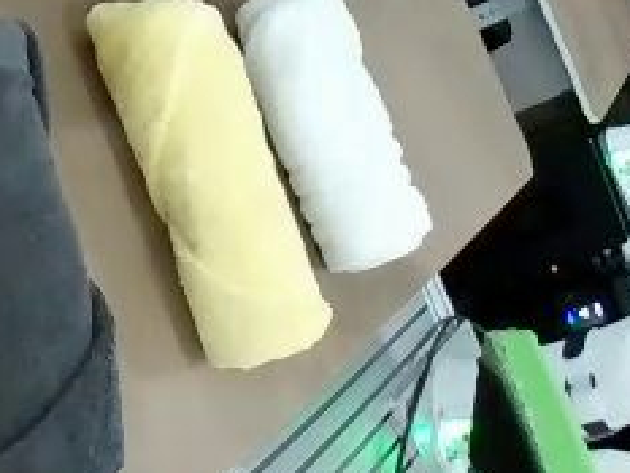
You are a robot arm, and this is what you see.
Is the pale yellow towel located at (198, 174) found to the left or right of the white towel located at (328, 120) in this wrist-cam image?
1. right
2. left
-> 2.
Is the width of the pale yellow towel located at (198, 174) too great for fingers that open to 6 cm?
1. No
2. Yes
-> 2.
